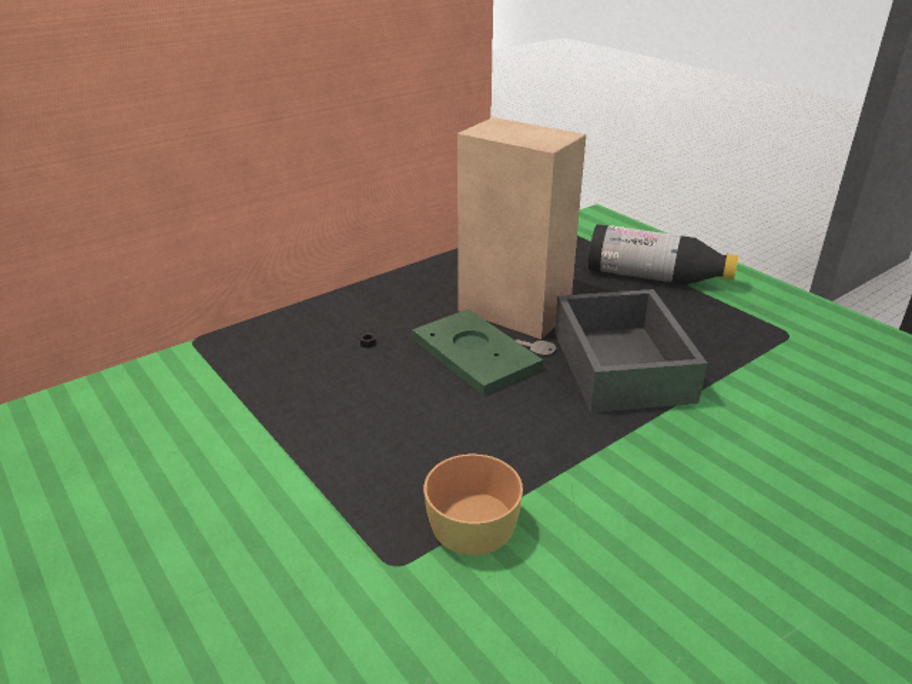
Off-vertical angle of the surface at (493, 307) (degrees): 0°
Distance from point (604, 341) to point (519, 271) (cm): 12.0 centimetres
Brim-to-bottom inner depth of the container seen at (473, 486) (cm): 3.6 centimetres
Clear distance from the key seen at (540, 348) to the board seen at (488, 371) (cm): 0.8 centimetres
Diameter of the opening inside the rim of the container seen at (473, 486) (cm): 7.1 centimetres
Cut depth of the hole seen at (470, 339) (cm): 0.7 centimetres
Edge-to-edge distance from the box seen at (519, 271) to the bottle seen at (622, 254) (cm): 9.1 centimetres
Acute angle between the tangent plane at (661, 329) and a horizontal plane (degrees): 90°
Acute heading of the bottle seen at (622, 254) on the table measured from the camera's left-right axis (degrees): 20°
